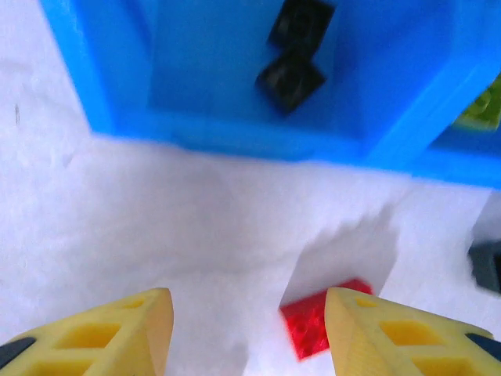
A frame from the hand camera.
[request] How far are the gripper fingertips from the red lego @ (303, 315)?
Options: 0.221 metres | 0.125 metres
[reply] 0.125 metres
